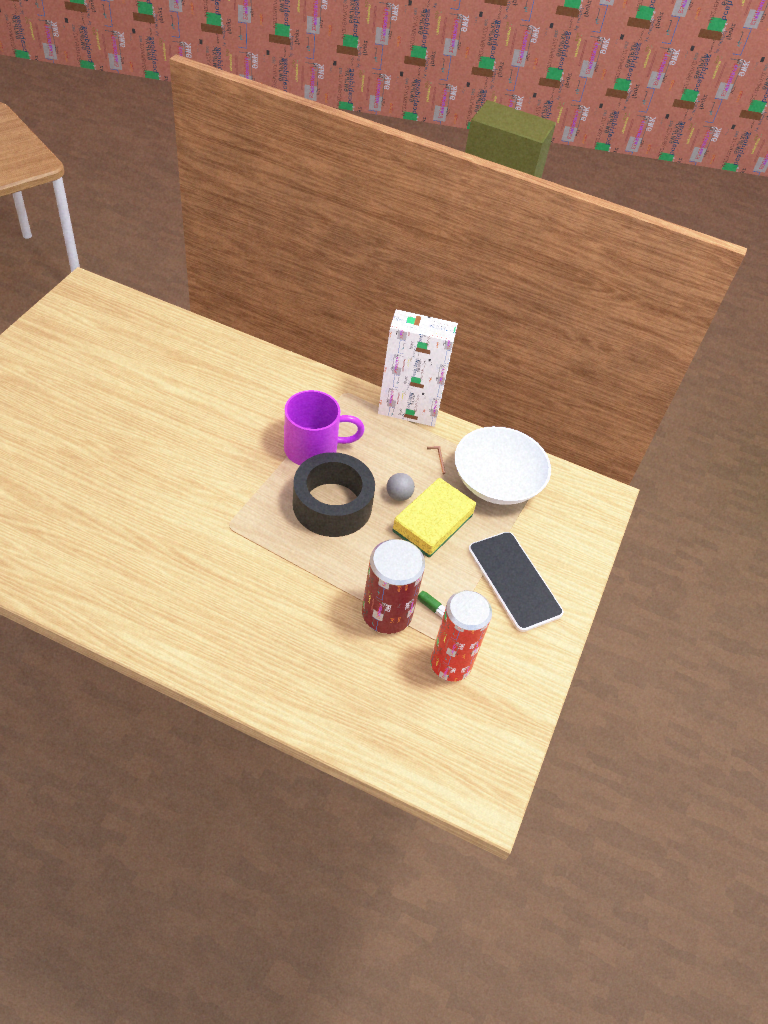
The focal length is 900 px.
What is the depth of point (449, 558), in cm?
122.4
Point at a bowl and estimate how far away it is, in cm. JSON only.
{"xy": [502, 465], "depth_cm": 133.1}
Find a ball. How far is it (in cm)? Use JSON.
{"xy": [400, 486], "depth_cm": 124.6}
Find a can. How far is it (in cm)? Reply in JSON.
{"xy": [392, 585], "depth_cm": 104.9}
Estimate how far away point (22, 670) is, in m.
2.071
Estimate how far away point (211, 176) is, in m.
1.686
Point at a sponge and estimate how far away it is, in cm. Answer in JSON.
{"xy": [434, 517], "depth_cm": 122.6}
